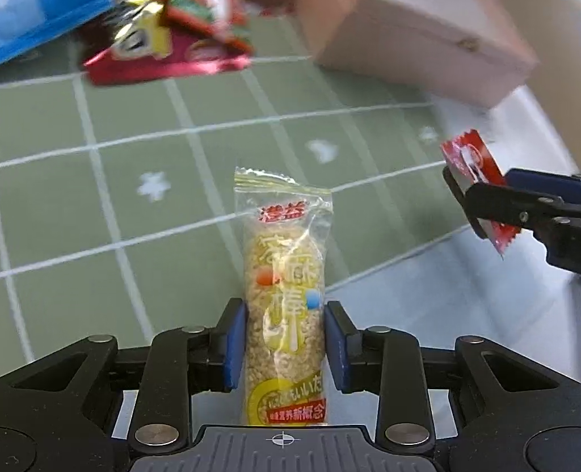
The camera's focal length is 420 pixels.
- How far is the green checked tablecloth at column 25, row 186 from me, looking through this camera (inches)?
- 6.2 inches.
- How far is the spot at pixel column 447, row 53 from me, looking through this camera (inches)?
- 10.7 inches.
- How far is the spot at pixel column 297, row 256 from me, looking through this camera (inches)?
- 5.5 inches.
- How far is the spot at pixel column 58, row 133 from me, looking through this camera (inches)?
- 6.8 inches.
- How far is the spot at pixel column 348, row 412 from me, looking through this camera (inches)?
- 7.2 inches.
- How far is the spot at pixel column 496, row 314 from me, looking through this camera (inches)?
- 9.9 inches.
